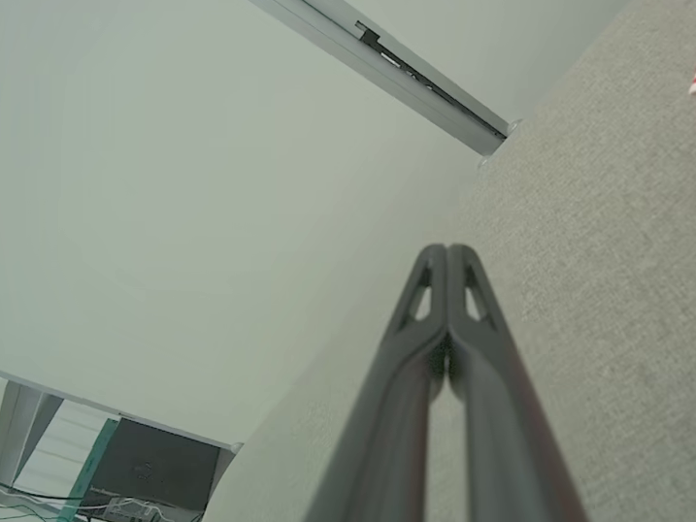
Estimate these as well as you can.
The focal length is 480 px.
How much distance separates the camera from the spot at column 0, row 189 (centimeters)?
The camera is 87.0 centimeters from the spot at column 0, row 189.
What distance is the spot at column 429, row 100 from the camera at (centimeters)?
Estimated at 66.0 centimeters.
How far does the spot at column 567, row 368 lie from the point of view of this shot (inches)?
Maybe 7.8 inches.
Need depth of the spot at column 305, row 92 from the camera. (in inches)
Around 27.0 inches.
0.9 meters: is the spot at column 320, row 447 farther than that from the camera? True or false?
False.
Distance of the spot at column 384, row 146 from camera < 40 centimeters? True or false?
False.
